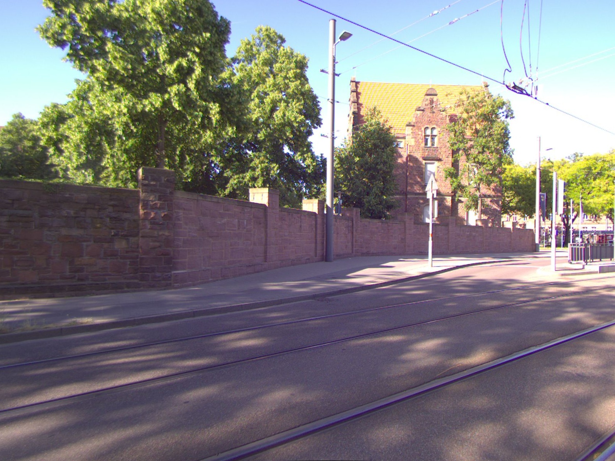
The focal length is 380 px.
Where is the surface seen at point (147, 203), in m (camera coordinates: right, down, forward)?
(-3.69, -0.60, 9.07)

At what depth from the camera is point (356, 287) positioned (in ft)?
34.0

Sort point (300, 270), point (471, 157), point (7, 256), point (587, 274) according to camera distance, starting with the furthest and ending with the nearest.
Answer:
point (471, 157)
point (587, 274)
point (300, 270)
point (7, 256)

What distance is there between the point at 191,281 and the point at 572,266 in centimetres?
1607

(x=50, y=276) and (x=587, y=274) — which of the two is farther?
(x=587, y=274)

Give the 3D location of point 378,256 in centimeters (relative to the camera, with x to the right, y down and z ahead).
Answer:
(373, 132, 1956)

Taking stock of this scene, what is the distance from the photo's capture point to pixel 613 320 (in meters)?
6.49

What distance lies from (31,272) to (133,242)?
6.38 ft

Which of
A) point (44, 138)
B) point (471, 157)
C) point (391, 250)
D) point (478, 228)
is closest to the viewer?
point (44, 138)

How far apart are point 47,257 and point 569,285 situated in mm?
13800

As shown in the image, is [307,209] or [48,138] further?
[48,138]

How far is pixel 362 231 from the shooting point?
2184 centimetres

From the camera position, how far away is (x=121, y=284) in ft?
28.9

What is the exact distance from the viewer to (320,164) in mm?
34622

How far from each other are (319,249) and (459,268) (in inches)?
242

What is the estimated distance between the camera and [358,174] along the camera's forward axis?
2861 centimetres

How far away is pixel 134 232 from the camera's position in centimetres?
907

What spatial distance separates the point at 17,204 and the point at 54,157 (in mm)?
11712

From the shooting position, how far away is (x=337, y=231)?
63.2 feet

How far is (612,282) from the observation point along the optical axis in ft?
38.0

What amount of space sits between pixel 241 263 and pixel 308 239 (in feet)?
16.1

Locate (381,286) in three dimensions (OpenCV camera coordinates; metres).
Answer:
(2.12, 1.54, 10.72)

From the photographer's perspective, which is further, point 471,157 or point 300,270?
point 471,157
